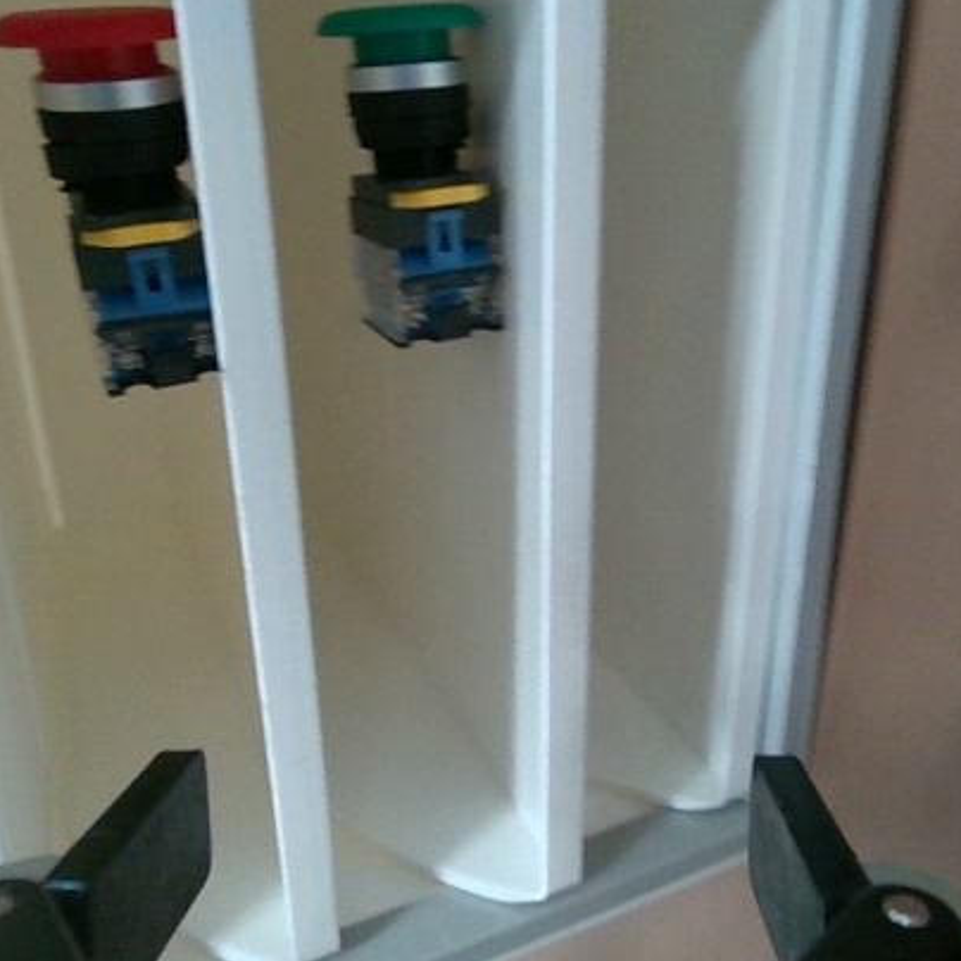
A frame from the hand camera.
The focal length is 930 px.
[request] Is the green cap seen at <412, 32> right of the gripper or left of it?
[reply] Looks like left.
[request] up or down in the picture so the gripper points at the green cap seen at <412, 32>
[reply] Go up.
[request] Along the gripper's pointing direction, how far is the fingertip plane from the green cap seen at <412, 32>? Report lengths in meters. No need to be exact.
[reply] Around 0.05 m forward.
